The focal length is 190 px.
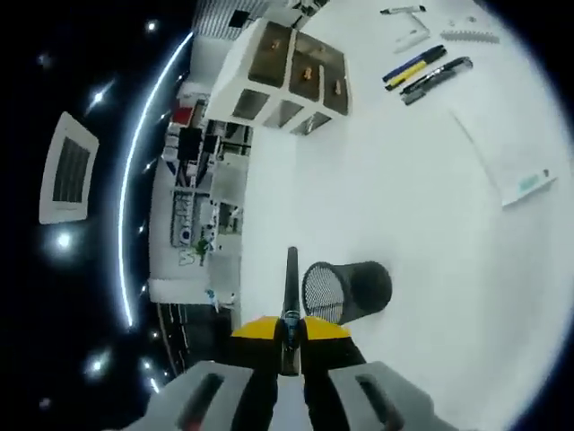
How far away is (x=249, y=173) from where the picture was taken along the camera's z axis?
95.2cm

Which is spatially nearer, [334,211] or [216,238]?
[334,211]

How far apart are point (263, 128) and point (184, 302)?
5056mm

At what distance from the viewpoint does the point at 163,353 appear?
3319mm

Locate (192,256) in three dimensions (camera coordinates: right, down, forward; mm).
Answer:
(-2652, 750, 4573)

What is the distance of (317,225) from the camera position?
400 mm

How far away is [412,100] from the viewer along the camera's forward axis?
7.21 inches

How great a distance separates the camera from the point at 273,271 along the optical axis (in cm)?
60.0

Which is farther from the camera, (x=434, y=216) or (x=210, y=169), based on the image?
(x=210, y=169)

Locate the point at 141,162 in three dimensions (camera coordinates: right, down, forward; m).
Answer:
(-3.612, -1.579, 3.303)

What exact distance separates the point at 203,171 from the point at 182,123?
166.7 cm

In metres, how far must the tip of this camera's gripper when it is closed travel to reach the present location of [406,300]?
0.181

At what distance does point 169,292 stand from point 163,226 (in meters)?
1.769

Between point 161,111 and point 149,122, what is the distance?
669 mm

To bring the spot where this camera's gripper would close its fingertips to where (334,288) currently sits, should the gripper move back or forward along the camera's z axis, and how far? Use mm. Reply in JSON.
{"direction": "forward", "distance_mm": 126}

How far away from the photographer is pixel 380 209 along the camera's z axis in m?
0.256

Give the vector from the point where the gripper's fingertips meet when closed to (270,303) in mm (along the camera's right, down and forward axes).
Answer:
(-68, 209, 490)

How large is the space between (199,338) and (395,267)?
203.69 inches

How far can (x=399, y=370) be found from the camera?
18.3cm

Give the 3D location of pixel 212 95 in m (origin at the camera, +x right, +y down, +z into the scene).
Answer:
(-0.163, -0.275, 0.296)

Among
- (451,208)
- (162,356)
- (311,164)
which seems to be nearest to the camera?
(451,208)

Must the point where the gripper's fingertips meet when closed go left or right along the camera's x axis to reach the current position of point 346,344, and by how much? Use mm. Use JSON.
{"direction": "right", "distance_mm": 28}

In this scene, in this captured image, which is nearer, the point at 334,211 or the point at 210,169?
the point at 334,211

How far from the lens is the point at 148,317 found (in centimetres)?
349.1

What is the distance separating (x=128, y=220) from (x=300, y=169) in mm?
4567

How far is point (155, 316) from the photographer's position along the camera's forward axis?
3629mm

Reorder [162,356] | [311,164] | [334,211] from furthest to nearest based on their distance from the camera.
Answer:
[162,356]
[311,164]
[334,211]
